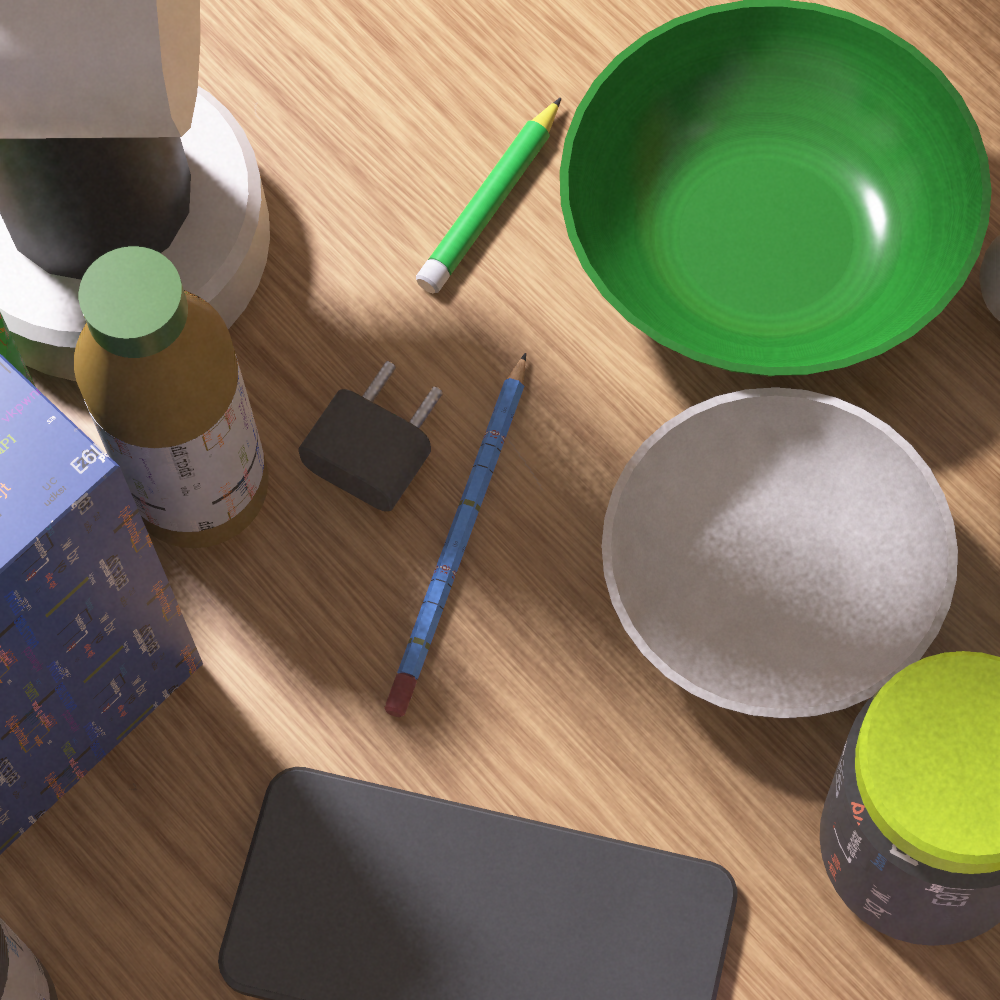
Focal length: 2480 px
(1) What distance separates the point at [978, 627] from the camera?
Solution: Estimated at 82.0 cm.
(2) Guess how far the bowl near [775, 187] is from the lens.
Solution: 88.2 cm.
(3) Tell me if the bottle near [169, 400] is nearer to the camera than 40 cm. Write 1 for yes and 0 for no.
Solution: 0
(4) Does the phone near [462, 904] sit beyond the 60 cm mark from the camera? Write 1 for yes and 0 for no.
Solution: 1
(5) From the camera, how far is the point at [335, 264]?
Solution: 87.9 cm or so.
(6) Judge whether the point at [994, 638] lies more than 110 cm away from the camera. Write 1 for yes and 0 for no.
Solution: 0
